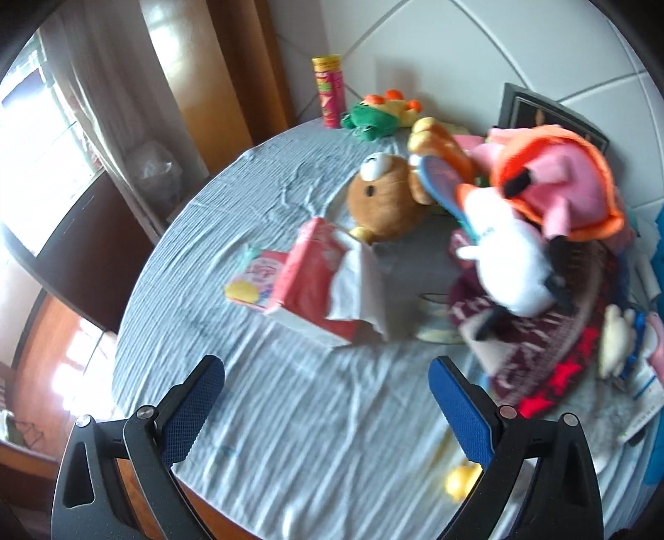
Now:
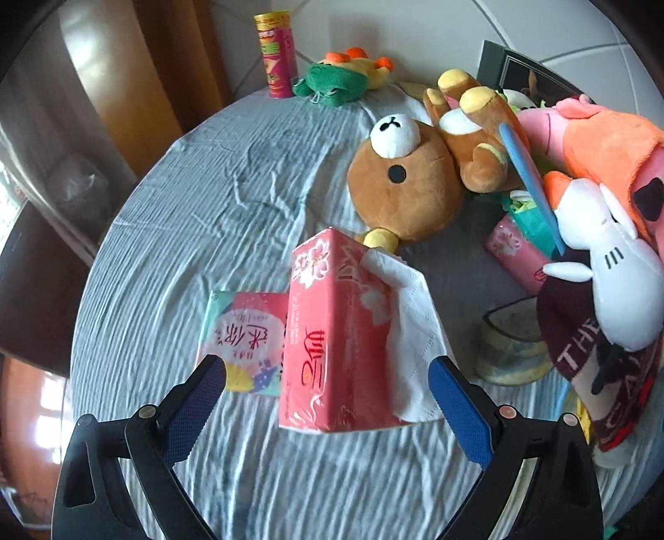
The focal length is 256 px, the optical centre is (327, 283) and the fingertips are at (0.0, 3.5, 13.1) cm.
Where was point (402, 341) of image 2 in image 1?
[337, 277]
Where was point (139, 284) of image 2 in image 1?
[204, 244]
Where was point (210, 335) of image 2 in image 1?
[244, 268]
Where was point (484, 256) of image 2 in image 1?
[446, 258]
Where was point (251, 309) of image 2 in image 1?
[270, 258]
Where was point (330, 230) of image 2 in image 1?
[318, 218]
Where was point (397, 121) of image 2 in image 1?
[375, 157]
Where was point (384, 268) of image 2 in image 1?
[341, 238]
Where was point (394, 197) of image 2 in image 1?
[367, 205]
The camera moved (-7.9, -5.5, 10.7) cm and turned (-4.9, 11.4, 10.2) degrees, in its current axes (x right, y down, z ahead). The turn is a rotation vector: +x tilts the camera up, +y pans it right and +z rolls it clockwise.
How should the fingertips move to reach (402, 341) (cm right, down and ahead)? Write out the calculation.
Match in image 1: (337, 277)
Lens distortion: small
Corrected for the turn = (337, 277) rotated by (4.9, -11.4, -10.2) degrees = (283, 258)
Shift in x = 283 - 402 = -119 px
Pixels from centre = 283 - 327 = -44 px
Depth = (focal length * move right - pixels from centre * move ahead) / shift = (256 * (-7.9) - (-44) * 10.7) / (-119) = (-2022.4 - (-470.8)) / (-119) = -1551.6 / (-119) = 13.0 cm
Right of the camera: about 4.0 cm
Down from the camera: about 3.1 cm
From the fingertips = (right, down, depth) - fingertips = (4.0, 3.1, 13.0) - (0.0, 3.5, 13.1) = (4.0, -0.4, -0.1) cm
Between the fingers? maybe
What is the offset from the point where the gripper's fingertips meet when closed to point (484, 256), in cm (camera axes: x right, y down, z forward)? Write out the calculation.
Match in image 1: (446, 258)
Lens distortion: too large to triangulate
Depth: about 23.0 cm
Right of the camera: about 16.4 cm
Down from the camera: about -2.8 cm
From the fingertips = (right, down, depth) - fingertips = (16.4, -2.8, 23.0) - (0.0, 3.5, 13.1) = (16.4, -6.3, 9.9) cm
Between the fingers? no
